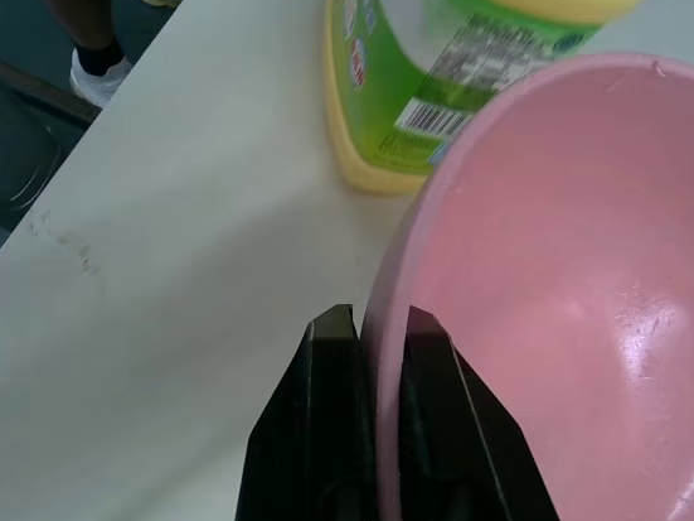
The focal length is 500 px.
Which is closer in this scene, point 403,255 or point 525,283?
point 403,255

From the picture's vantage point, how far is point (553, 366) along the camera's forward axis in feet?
0.449

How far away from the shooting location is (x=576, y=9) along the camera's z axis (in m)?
0.142

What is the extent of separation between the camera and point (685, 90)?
0.309 feet

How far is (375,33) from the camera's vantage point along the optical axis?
0.612 ft

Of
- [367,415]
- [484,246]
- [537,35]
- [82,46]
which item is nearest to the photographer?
[367,415]

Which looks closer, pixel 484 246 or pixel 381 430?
pixel 381 430

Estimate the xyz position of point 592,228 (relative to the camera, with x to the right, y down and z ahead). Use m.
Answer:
(0.066, -0.008, 0.133)

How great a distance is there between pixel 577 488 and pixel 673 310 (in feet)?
0.191

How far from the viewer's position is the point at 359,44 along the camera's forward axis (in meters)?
0.206

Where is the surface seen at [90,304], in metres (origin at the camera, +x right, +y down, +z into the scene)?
(-0.104, 0.018, 0.200)

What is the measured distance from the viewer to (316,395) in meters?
0.063

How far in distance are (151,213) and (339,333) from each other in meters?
0.173

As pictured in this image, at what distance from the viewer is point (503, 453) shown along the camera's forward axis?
0.198ft

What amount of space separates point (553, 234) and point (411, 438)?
86 millimetres

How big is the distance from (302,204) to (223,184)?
3.8 centimetres

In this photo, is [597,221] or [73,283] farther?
[73,283]

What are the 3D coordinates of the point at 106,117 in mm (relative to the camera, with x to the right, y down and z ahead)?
(-111, -66, 229)

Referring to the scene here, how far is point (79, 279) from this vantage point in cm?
20.2

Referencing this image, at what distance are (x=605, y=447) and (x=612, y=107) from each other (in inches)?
3.68

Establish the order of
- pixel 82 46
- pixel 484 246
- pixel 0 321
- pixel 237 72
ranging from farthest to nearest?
pixel 82 46 → pixel 237 72 → pixel 0 321 → pixel 484 246

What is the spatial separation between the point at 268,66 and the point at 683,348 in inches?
8.76

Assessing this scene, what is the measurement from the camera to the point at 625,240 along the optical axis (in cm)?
13.6
